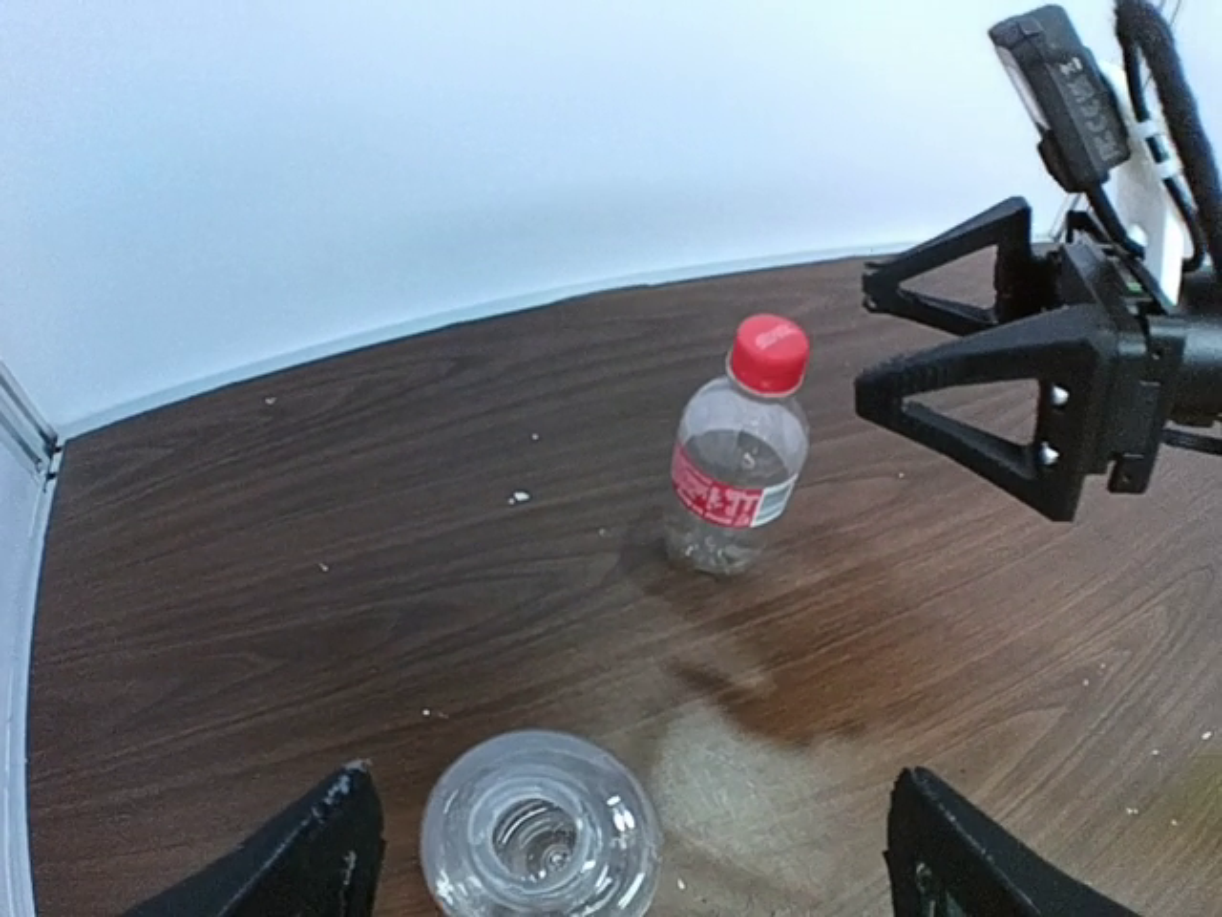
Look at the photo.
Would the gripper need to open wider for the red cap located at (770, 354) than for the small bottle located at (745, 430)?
No

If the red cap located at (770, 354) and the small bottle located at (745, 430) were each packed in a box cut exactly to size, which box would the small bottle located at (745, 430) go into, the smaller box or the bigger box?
The bigger box

